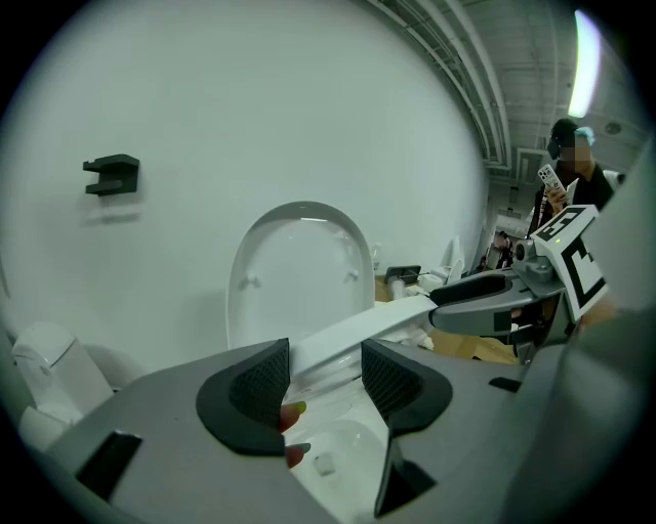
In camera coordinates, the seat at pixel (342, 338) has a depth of 9.9 centimetres.
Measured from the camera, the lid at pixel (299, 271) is 34.8 centimetres away.
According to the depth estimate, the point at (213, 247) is 43.2 centimetres from the camera.
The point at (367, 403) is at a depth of 36.4 centimetres.
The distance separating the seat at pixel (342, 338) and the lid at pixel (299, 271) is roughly 26.1 centimetres.
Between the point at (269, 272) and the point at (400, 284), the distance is 61.5 centimetres.
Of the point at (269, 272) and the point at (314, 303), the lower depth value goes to the point at (269, 272).
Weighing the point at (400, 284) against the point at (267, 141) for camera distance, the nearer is the point at (267, 141).
